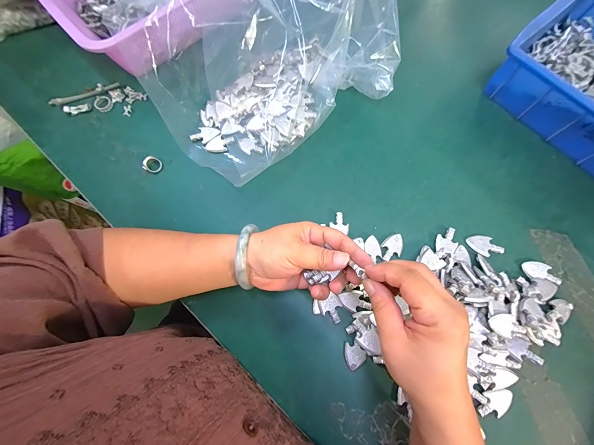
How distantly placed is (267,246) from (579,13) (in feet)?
1.754

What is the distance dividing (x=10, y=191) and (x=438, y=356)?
900 mm

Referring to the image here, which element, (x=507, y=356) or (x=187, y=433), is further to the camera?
(x=507, y=356)

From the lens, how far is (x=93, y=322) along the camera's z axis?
0.261 m

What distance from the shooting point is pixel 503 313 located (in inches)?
11.05

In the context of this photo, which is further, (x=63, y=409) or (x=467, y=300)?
(x=467, y=300)

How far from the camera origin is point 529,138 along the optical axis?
1.199 feet

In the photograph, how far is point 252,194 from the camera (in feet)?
1.159

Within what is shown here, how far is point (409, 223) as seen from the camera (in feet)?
1.105

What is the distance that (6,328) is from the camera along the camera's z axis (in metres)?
0.179

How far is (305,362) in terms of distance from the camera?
0.957 ft

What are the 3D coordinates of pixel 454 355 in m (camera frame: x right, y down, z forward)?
(0.107, 0.091, 0.181)

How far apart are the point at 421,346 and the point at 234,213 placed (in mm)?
254

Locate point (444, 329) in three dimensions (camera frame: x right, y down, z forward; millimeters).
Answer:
(101, 73, 181)

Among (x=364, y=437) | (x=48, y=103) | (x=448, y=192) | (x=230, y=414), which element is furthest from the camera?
(x=48, y=103)

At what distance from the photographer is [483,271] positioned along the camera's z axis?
0.998 feet

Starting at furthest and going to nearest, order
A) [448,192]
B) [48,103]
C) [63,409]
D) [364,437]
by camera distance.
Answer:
1. [48,103]
2. [448,192]
3. [364,437]
4. [63,409]

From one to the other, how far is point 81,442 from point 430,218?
1.210 feet

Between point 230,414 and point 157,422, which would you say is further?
point 230,414

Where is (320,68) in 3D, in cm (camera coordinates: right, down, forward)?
(3.4, -22.4, 38.6)

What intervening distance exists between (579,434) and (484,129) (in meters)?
0.360

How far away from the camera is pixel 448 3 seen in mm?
451

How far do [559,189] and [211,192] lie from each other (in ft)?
1.494
